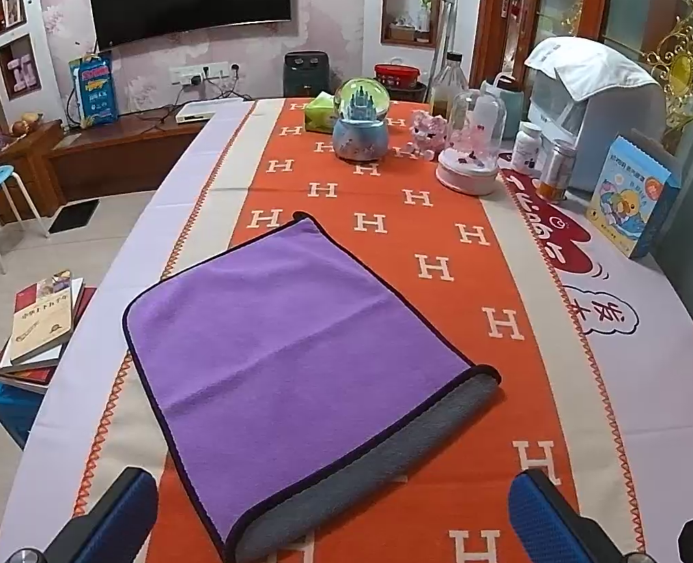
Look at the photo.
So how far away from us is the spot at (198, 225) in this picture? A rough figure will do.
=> 59cm
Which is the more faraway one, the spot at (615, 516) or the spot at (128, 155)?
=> the spot at (128, 155)
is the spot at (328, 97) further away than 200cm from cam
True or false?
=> false
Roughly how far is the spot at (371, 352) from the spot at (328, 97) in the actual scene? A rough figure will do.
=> 63cm
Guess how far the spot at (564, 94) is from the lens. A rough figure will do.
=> 70cm
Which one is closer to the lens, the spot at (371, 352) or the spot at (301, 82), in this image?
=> the spot at (371, 352)
